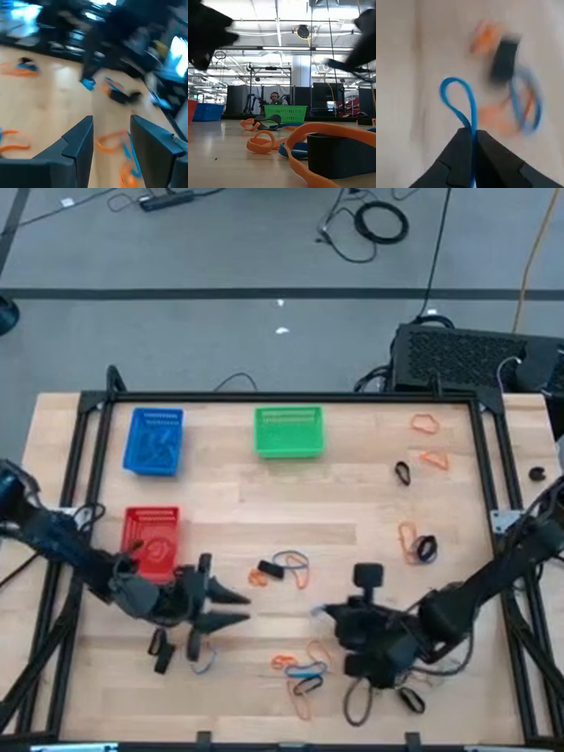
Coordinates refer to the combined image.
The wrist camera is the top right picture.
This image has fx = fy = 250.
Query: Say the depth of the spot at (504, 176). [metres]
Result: ~0.07 metres
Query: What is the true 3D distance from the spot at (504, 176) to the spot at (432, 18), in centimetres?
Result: ~22 centimetres
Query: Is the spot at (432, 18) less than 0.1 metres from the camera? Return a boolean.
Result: false
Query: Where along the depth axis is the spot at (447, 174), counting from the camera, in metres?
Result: ~0.06 metres
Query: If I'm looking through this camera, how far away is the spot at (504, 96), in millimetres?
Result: ~254 millimetres
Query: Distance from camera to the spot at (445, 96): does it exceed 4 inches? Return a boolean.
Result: true
